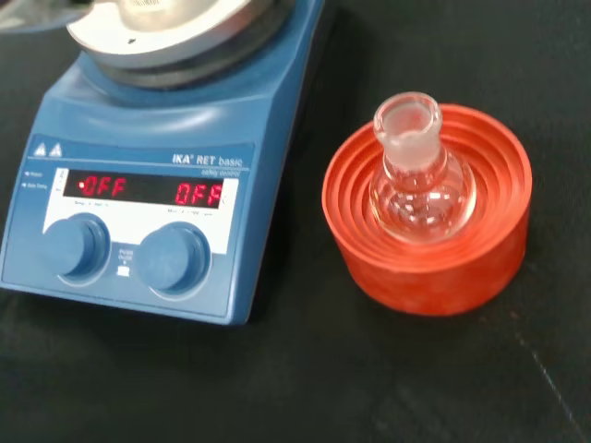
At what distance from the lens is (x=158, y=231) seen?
283 millimetres

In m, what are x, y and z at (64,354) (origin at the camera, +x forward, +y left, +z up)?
(0.319, 0.131, -0.075)

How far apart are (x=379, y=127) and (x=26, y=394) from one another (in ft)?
0.794

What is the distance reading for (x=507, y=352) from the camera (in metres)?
0.256

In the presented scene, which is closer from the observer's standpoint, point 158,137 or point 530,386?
point 530,386

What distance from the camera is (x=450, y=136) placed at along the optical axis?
280mm

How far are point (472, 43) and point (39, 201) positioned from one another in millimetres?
280

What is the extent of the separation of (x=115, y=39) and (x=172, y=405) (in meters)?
0.198

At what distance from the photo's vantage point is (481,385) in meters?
0.251

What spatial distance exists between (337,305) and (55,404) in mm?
160

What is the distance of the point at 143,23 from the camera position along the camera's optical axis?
31.2cm

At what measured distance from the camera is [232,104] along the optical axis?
297 mm

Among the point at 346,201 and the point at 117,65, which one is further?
the point at 117,65

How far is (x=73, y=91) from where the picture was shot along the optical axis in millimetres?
347

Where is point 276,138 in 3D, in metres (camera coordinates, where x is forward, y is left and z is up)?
(0.299, 0.011, 0.044)

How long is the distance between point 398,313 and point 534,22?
210 millimetres

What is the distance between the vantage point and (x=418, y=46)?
1.217ft

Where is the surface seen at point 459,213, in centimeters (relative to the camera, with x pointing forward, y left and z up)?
(26.4, -7.5, 0.4)

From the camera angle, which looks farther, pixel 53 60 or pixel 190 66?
pixel 53 60

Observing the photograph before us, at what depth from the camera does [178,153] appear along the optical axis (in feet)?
0.994

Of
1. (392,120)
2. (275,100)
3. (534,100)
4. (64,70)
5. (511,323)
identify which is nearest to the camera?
(392,120)

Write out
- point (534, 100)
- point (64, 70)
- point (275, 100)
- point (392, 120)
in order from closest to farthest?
1. point (392, 120)
2. point (275, 100)
3. point (534, 100)
4. point (64, 70)

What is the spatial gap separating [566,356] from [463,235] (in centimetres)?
6.8
